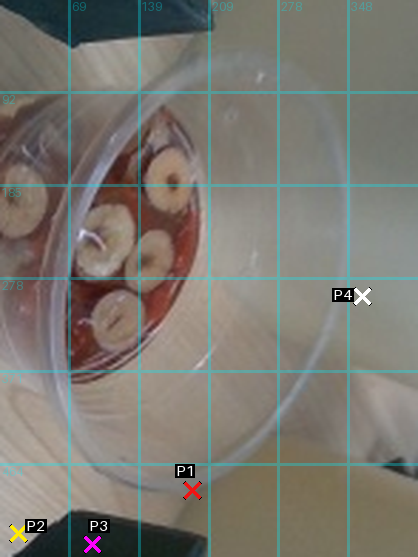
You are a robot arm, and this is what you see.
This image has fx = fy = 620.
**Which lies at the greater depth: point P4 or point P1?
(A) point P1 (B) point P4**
(A)

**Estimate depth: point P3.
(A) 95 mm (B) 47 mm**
(A)

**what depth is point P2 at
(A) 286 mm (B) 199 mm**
(B)

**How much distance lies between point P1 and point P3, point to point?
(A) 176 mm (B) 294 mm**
(A)

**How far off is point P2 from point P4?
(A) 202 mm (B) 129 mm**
(B)

